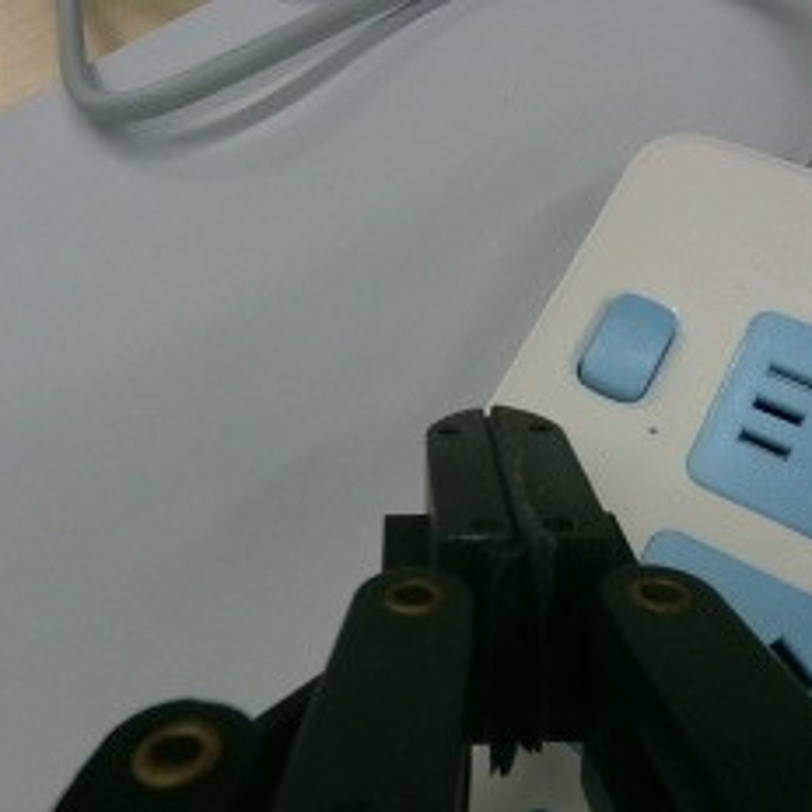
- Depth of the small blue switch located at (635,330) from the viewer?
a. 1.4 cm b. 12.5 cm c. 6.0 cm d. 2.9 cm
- b.
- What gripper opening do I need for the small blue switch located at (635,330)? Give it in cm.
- 1.1 cm.
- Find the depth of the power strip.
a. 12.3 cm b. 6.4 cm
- a.
